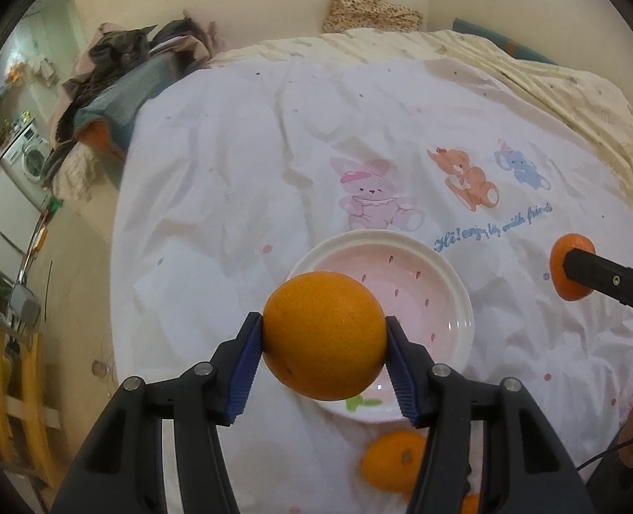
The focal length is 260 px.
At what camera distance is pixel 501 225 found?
0.297m

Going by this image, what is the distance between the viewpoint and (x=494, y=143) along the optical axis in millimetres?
381

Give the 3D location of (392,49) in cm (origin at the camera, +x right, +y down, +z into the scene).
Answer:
(27.0, -74.8, 66.8)

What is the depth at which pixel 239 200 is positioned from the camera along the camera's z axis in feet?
1.069

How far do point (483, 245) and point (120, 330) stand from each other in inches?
18.33

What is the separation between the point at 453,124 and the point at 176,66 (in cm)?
76.6

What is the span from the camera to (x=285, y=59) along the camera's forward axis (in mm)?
583

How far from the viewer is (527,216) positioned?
288mm

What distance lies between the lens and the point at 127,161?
290mm

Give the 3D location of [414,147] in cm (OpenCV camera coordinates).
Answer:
(15.8, -17.7, 36.6)

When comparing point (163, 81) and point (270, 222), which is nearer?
point (270, 222)

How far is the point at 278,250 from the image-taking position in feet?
0.937

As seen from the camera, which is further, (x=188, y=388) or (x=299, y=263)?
(x=299, y=263)

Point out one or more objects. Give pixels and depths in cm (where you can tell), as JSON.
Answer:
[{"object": "floor", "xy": [71, 280]}, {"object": "pink strawberry-print plate", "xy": [453, 288], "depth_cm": 24.6}]

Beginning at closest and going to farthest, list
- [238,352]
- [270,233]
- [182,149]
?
[238,352] → [270,233] → [182,149]

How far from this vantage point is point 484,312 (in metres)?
0.236

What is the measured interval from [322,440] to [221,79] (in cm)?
72.4

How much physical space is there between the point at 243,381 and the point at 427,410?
61mm
